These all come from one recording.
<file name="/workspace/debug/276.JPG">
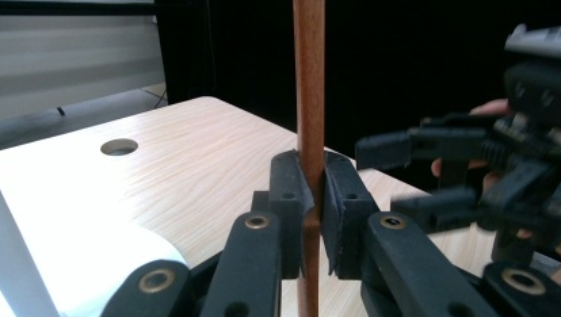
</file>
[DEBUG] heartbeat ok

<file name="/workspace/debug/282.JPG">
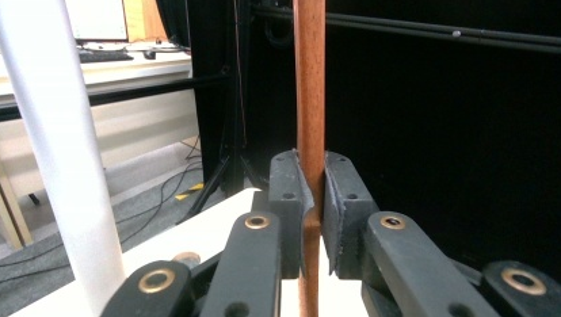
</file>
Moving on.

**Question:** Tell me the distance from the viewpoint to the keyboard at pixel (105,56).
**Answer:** 56.6 inches

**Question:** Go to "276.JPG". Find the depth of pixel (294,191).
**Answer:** 3.2 inches

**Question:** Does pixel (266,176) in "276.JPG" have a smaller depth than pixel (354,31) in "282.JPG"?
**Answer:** Yes

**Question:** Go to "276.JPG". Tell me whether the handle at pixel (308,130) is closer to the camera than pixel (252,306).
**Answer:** No

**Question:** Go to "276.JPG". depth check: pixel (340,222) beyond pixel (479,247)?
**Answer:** No

